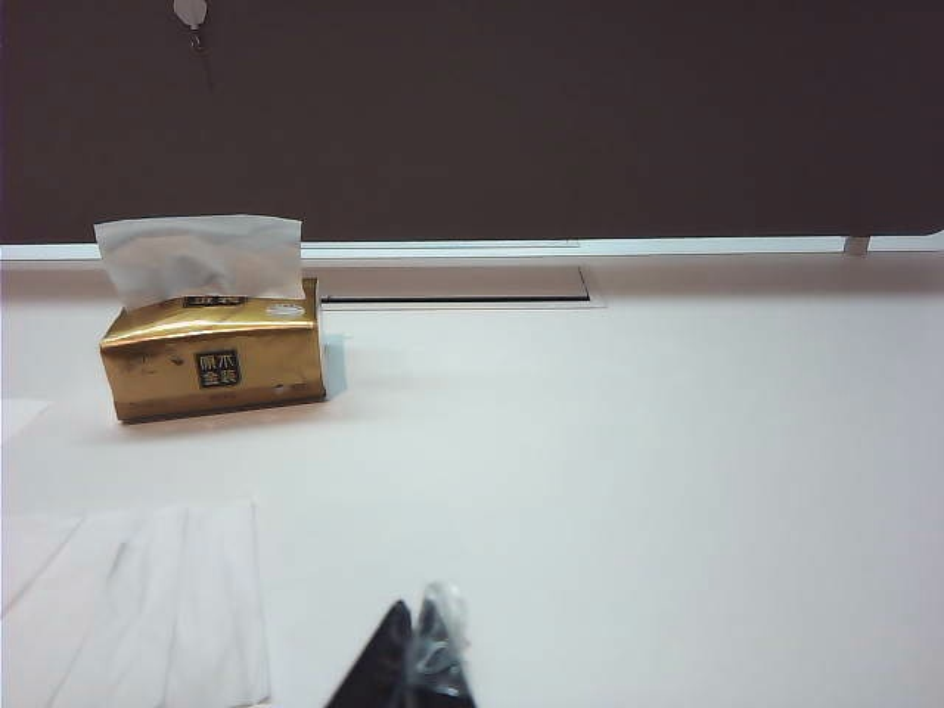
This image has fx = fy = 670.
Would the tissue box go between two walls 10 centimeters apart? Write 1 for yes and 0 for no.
1
